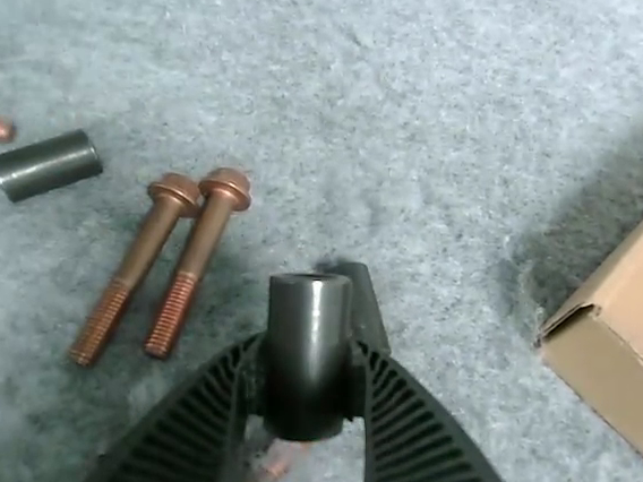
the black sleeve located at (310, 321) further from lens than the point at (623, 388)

No

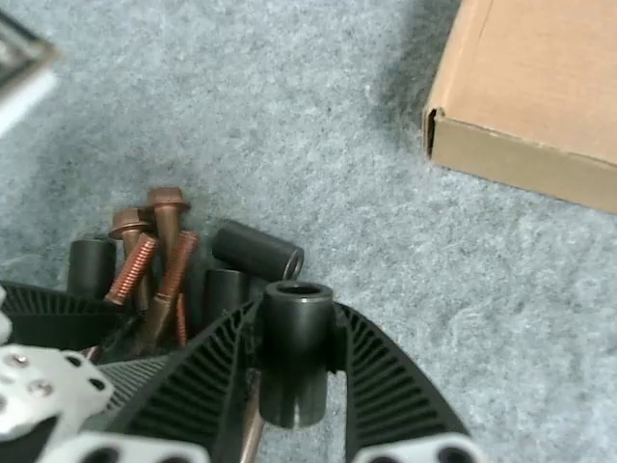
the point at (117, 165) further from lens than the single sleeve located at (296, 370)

Yes

